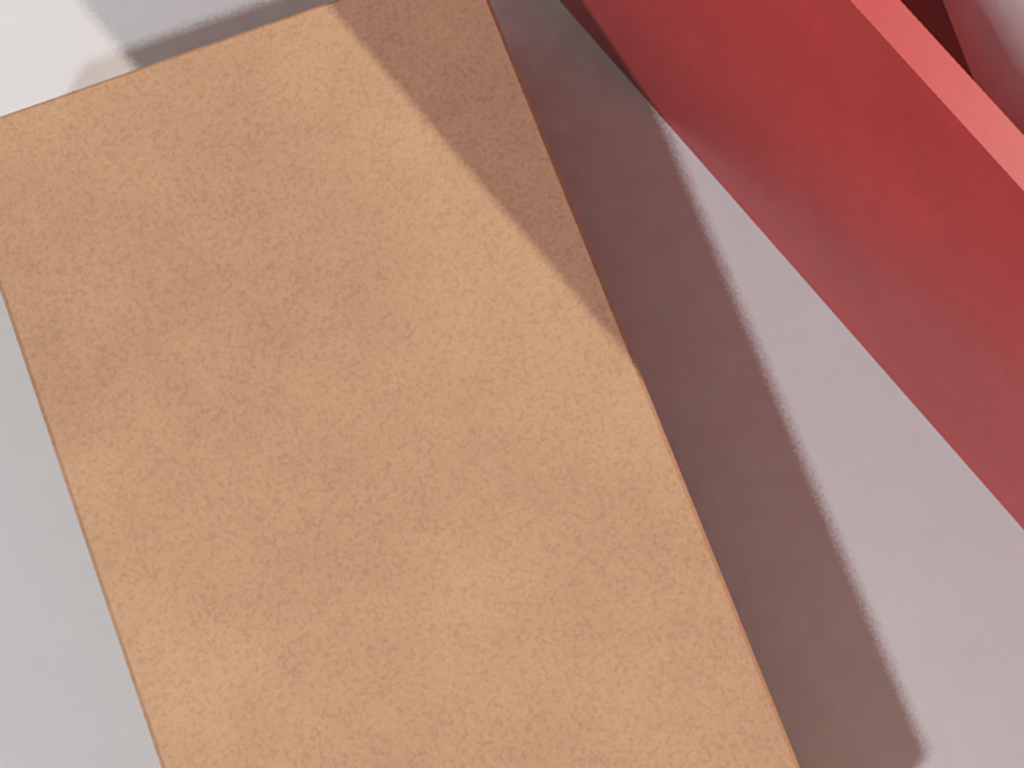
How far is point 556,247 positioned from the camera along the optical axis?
1.424ft

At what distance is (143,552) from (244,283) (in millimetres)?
53

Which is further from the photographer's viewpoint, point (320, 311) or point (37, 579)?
point (37, 579)

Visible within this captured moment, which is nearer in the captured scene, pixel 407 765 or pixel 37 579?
pixel 407 765

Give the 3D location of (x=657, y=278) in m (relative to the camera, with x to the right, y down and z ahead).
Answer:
(0.030, -0.022, 0.481)

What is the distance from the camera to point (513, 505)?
0.42m

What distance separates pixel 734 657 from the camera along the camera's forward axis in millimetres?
415

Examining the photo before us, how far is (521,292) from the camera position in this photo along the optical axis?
1.417ft

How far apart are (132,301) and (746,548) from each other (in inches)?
5.17

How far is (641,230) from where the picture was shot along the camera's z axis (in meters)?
0.48

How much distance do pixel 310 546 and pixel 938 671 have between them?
0.13m

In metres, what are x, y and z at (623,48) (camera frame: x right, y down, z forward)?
(0.023, -0.069, 0.481)

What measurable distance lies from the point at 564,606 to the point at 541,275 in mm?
62

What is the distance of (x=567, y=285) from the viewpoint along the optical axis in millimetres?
432

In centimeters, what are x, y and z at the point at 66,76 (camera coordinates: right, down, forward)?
(-9.4, -6.5, 49.1)

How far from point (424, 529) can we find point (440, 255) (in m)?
0.05

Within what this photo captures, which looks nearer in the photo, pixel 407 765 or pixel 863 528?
pixel 407 765

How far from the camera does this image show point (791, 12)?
39.1cm

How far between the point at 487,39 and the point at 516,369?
0.07m

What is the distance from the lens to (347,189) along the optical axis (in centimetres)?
43.7

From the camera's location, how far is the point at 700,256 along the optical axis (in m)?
0.48
